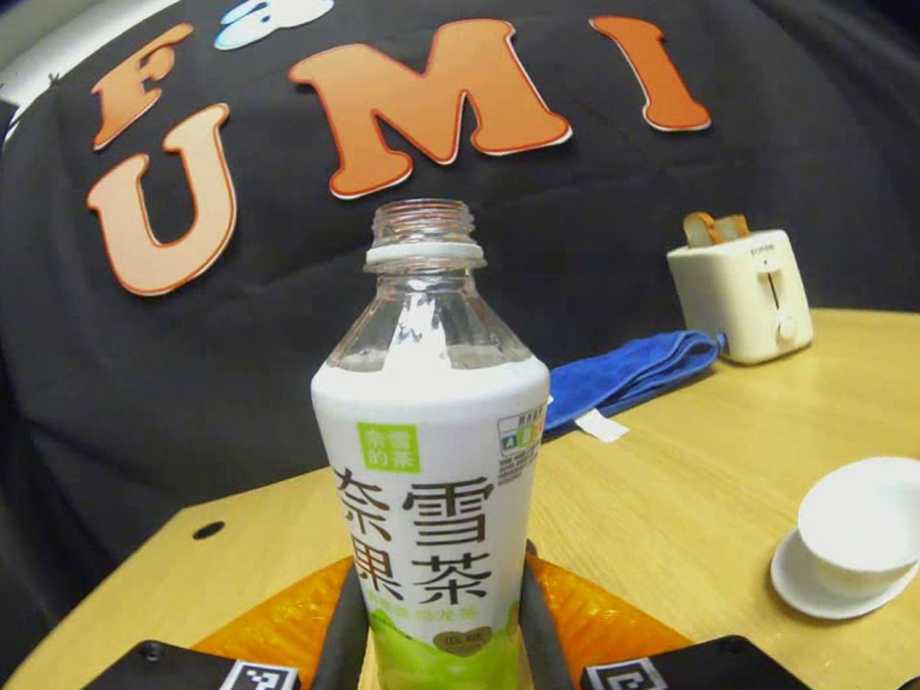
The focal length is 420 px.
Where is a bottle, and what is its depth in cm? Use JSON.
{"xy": [432, 473], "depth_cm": 8.6}
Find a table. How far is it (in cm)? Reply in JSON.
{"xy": [703, 489], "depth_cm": 24.5}
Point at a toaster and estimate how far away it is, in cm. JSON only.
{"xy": [744, 295], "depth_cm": 37.9}
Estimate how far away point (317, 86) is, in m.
0.443
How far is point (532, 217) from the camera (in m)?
0.507
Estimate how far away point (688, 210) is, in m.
0.535
